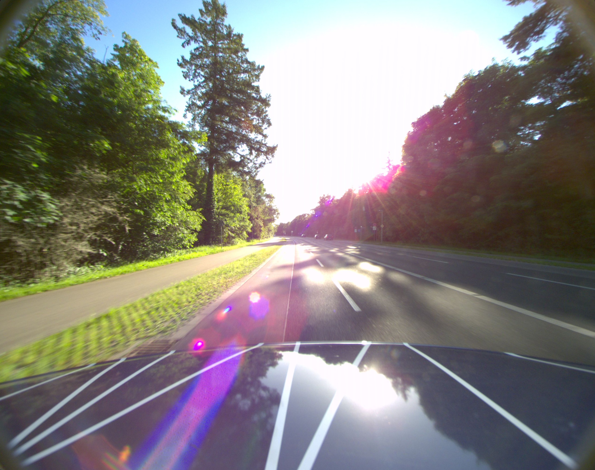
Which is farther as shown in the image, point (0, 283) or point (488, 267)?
point (488, 267)

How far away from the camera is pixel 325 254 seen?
17416 millimetres

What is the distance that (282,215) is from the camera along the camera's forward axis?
69837 mm

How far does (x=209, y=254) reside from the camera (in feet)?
55.5

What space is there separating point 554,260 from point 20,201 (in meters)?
22.5

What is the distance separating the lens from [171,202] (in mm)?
12646

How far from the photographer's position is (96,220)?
8.48 meters

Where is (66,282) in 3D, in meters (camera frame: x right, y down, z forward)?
(-7.97, 1.55, 7.17)

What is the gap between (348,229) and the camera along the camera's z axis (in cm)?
6211

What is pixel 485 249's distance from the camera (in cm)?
1789

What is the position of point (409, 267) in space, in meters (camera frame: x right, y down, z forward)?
(5.20, 1.39, 9.79)

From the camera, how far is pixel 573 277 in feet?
23.2

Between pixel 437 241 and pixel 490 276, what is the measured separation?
19925mm

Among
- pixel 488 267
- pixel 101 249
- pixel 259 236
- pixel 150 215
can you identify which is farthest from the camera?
pixel 259 236

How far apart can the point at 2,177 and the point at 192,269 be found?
6.23m

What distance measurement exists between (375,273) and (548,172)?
12.5 meters

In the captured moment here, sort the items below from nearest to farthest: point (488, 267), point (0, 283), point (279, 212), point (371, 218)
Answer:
1. point (0, 283)
2. point (488, 267)
3. point (371, 218)
4. point (279, 212)

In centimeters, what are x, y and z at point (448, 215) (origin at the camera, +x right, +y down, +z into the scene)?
(1527, -224, 2131)

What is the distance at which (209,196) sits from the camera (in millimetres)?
22853

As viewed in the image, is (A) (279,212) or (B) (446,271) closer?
(B) (446,271)

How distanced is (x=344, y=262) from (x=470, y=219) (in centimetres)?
1509

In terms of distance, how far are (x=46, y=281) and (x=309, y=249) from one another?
718 inches

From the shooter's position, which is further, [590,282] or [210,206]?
[210,206]
